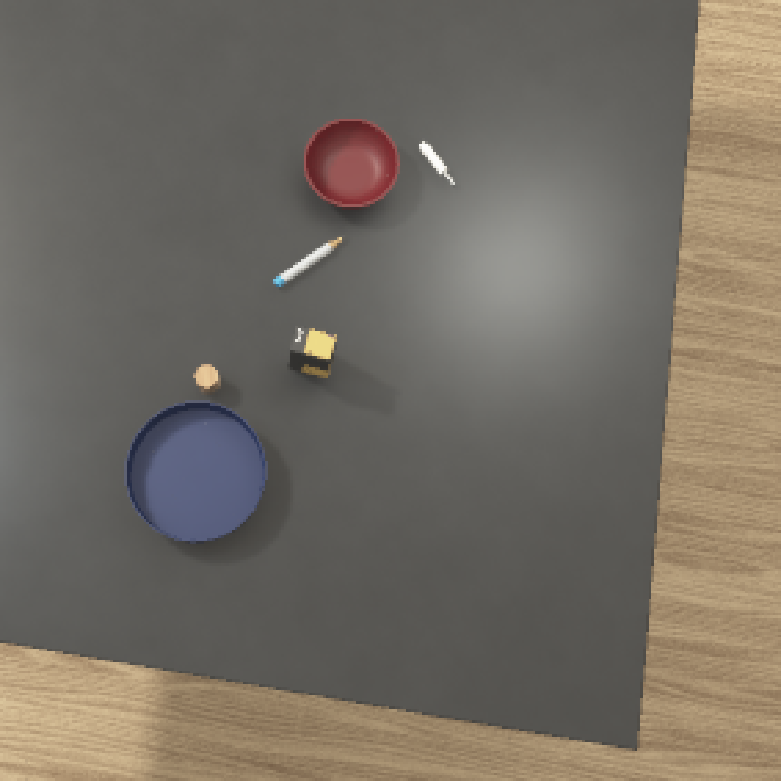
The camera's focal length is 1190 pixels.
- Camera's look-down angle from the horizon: 76°
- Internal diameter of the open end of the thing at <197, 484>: 0.130 metres
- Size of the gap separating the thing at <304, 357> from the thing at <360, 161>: 0.142 metres
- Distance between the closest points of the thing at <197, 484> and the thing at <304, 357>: 0.071 metres
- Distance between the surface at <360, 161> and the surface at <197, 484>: 0.371 metres
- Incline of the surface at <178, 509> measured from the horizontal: 0°
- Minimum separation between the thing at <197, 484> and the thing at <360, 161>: 0.232 metres
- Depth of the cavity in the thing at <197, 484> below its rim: 0.022 metres
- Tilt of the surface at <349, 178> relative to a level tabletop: 1°
